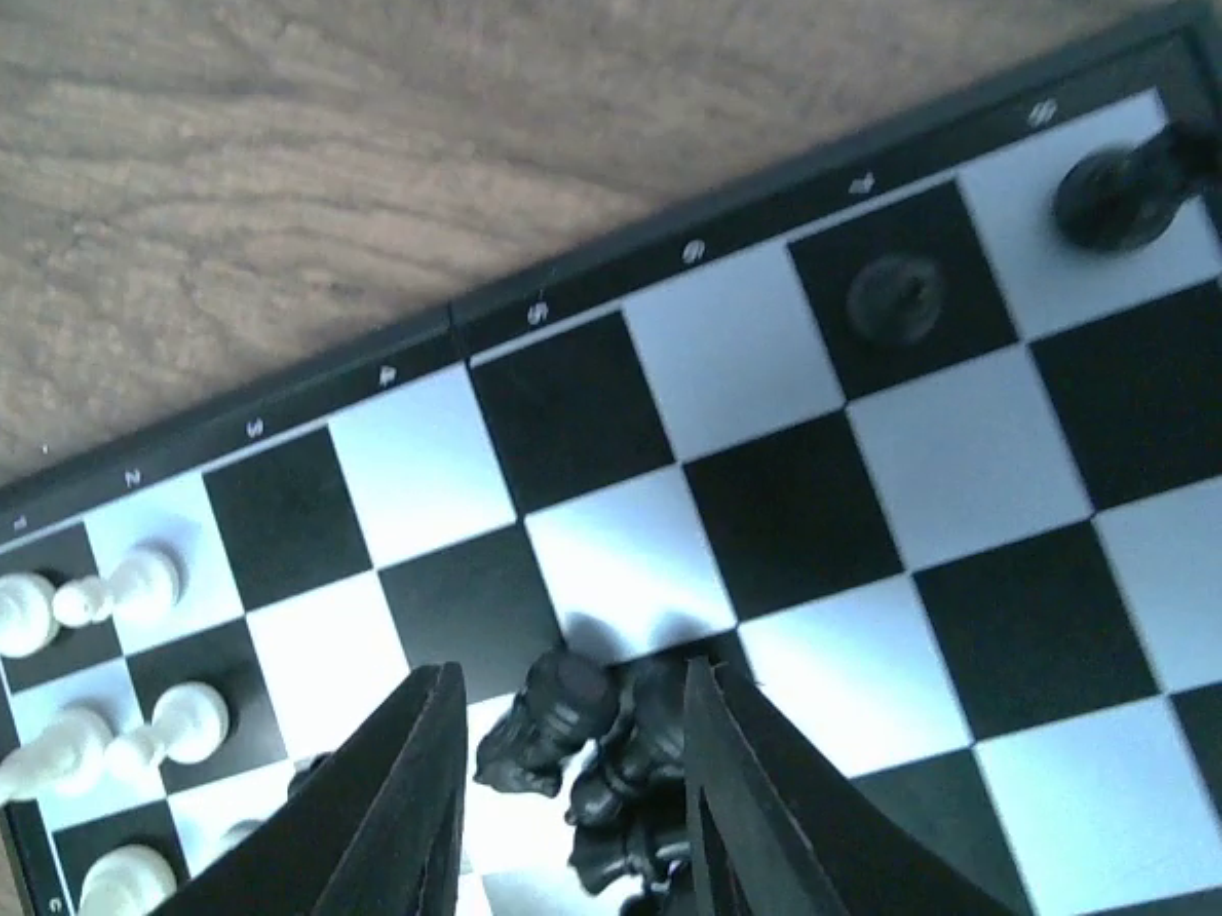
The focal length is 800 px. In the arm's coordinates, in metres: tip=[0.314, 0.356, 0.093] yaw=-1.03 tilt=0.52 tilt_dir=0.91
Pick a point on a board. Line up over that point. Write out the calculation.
Board: pixel (635, 452)
Spot straight below the gripper: (636, 619)
Error right in the picture: about 0.000 m
Error up in the picture: about 0.031 m
Picture right, in the arm's axes = (cos(yaw), sin(yaw)) = (cos(-1.03), sin(-1.03)) = (0.515, -0.857)
Picture up, in the arm's axes = (-sin(yaw), cos(yaw)) = (0.857, 0.515)
Move = error right * picture right + error up * picture up = 0.000 * (0.515, -0.857) + 0.031 * (0.857, 0.515) = (0.027, 0.016) m
Target = tip + move = (0.314, 0.356) + (0.027, 0.016) = (0.341, 0.372) m
Length of the move = sqrt(0.027^2 + 0.016^2) = 0.031 m
Lined up already (within 0.02 m)? 0.031 >= 0.02, so no
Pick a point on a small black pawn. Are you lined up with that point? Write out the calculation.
Small black pawn: pixel (896, 294)
Spot straight below the gripper: (636, 619)
Error right in the picture: about 0.047 m
Error up in the picture: about 0.059 m
Picture right, in the arm's axes = (cos(yaw), sin(yaw)) = (cos(-1.03), sin(-1.03)) = (0.515, -0.857)
Picture up, in the arm's axes = (-sin(yaw), cos(yaw)) = (0.857, 0.515)
Move = error right * picture right + error up * picture up = 0.047 * (0.515, -0.857) + 0.059 * (0.857, 0.515) = (0.075, -0.010) m
Target = tip + move = (0.314, 0.356) + (0.075, -0.010) = (0.389, 0.346) m
Length of the move = sqrt(0.075^2 + (-0.010)^2) = 0.076 m
Lined up (within 0.02 m)? 0.076 >= 0.02, so no
